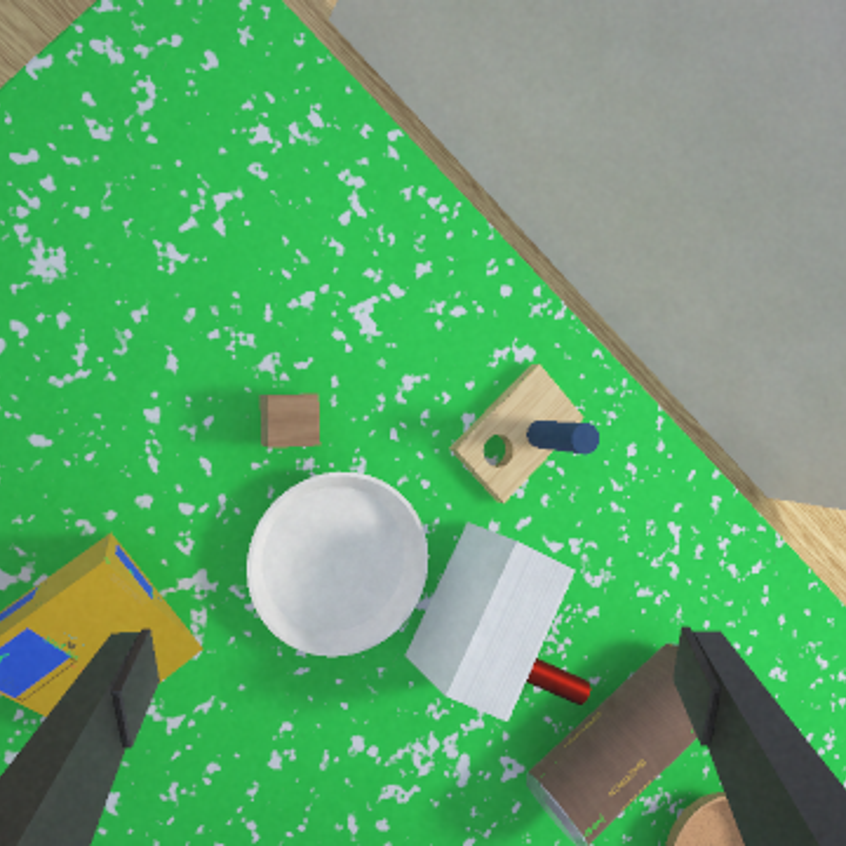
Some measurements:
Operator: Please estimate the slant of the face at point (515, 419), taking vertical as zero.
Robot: 88 deg
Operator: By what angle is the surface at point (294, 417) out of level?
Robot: 0 deg
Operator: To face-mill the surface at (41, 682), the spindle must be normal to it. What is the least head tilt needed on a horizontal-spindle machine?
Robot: 46 deg
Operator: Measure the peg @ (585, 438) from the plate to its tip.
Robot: 56 mm
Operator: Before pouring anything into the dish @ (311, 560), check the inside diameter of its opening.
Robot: 101 mm
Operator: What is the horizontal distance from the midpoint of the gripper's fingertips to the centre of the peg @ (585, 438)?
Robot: 190 mm
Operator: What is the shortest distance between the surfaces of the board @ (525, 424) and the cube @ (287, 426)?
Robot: 87 mm
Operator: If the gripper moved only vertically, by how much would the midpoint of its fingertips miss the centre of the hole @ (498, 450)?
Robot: 162 mm
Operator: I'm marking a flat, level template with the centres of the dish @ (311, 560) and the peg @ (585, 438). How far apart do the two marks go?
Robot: 148 mm
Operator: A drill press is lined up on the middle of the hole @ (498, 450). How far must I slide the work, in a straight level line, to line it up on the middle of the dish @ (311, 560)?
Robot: 119 mm
